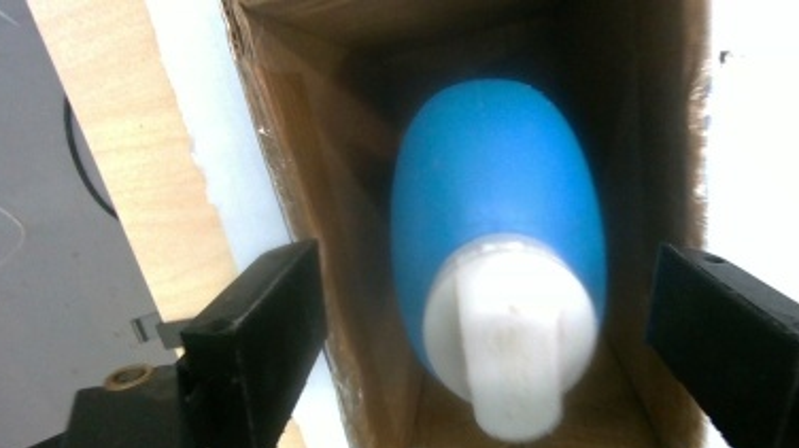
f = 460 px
the white cap est. width:
1.2 inches
depth at the white cap:
3.0 inches
the blue plastic bottle @ 498,226 to the white cap @ 511,313 straight line:
0.9 inches
